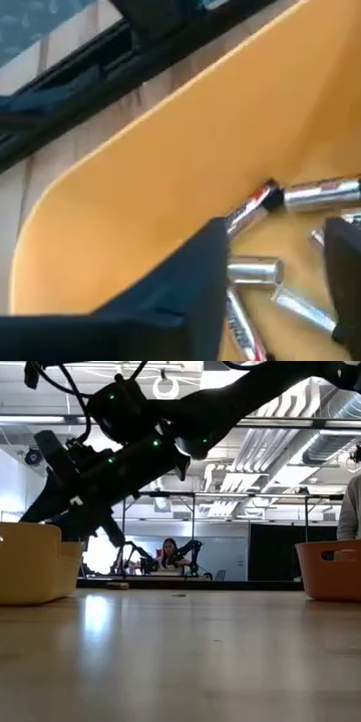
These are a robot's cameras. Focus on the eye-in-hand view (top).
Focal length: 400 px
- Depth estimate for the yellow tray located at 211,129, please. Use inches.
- The camera is 7.1 in from the yellow tray located at 211,129.
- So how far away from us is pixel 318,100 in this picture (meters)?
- Pixel 318,100 sits about 0.179 m away.
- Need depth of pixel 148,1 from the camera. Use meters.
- Depth: 0.278 m.
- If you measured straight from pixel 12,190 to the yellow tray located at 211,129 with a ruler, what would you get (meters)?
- It comes to 0.241 m.
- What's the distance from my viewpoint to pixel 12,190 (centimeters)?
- I'd say 36.3 cm.
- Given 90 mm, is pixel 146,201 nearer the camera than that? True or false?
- false
